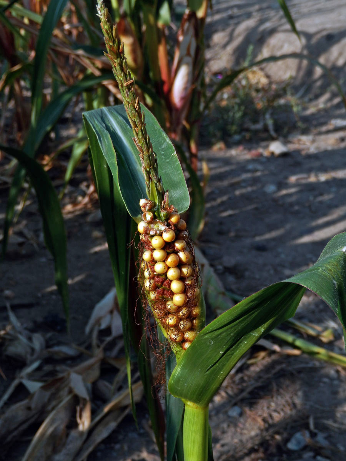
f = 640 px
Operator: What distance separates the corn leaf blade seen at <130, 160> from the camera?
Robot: 0.403 meters.
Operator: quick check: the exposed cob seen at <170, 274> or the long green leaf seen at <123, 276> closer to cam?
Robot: The exposed cob.
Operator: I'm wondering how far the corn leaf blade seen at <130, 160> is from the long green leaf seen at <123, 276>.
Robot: 0.079 meters.
